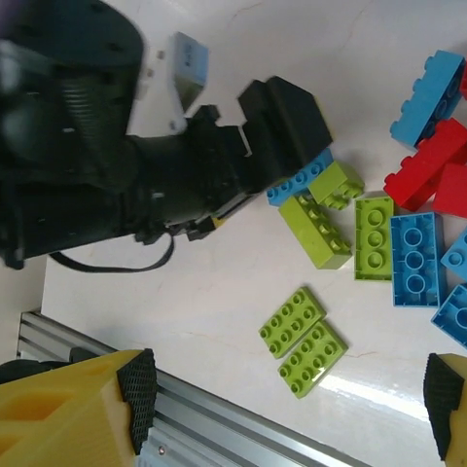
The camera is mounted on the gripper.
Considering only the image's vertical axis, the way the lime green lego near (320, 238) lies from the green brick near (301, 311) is up.
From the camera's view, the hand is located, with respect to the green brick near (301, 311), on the left.
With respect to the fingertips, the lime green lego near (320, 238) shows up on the right side of the frame.
